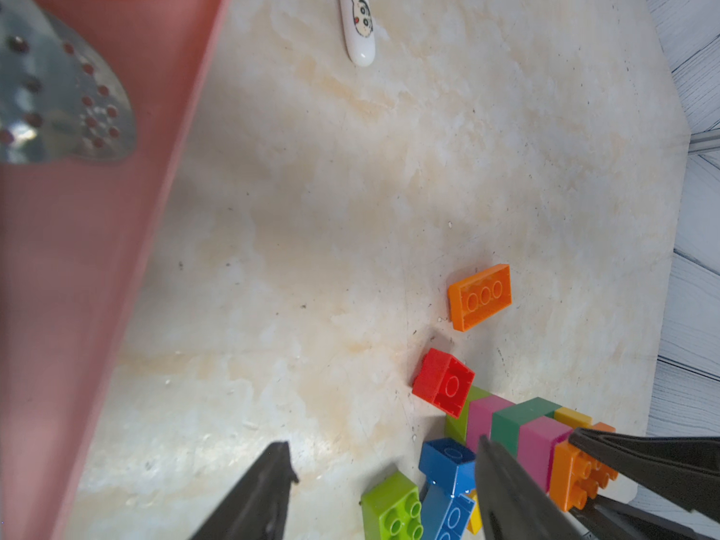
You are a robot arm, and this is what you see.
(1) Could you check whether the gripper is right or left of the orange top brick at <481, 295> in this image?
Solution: Left
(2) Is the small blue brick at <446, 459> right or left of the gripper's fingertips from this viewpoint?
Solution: Right
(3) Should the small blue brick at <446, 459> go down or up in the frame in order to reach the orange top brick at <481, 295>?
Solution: Up
